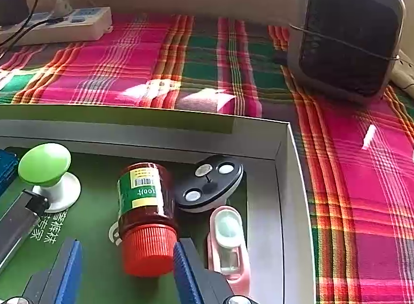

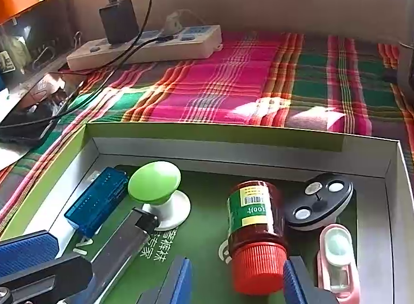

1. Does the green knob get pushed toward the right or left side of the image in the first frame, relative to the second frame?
left
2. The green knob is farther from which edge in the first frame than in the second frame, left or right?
right
